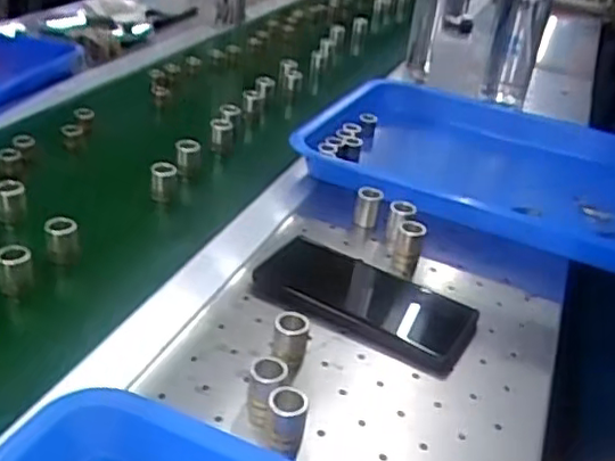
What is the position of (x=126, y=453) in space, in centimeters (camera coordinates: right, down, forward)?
(-9.6, 11.8, 36.9)

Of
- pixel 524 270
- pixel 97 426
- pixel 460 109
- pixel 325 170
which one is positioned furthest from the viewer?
pixel 460 109

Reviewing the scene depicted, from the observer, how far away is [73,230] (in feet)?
1.816

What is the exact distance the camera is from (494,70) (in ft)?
3.700

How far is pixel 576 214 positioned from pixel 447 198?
0.149 metres

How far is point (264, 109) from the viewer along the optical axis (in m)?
0.898

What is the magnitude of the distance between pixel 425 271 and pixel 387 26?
134.1cm

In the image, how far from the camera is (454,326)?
0.511 meters

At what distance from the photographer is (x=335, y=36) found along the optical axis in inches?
48.06

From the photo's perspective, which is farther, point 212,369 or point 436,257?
point 436,257

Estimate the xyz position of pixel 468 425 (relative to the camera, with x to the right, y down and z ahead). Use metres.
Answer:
(0.101, 0.122, 0.440)

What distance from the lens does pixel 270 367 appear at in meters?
0.424

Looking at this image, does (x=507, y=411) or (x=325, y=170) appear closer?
(x=507, y=411)

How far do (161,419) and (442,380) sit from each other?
0.198 m

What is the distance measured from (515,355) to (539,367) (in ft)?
0.062

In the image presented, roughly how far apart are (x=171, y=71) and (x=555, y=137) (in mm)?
513

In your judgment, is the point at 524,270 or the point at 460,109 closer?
the point at 524,270

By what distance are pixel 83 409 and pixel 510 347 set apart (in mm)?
300

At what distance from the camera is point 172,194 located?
0.663 metres

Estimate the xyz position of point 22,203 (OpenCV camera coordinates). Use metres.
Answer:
(-0.243, -0.023, 0.598)

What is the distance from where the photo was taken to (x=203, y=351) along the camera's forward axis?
18.50 inches

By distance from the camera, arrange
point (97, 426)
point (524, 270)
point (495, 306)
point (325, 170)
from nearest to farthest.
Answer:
point (97, 426) → point (495, 306) → point (524, 270) → point (325, 170)

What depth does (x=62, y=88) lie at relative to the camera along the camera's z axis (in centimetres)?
89.7
